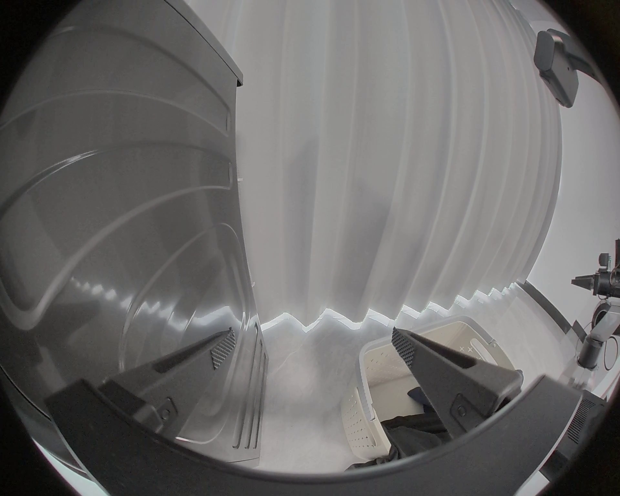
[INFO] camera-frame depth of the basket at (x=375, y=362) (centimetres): 34.3
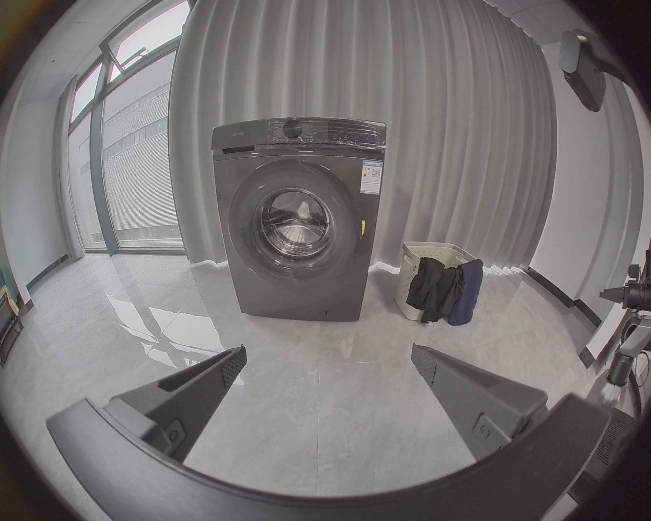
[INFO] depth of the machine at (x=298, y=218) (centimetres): 62.9
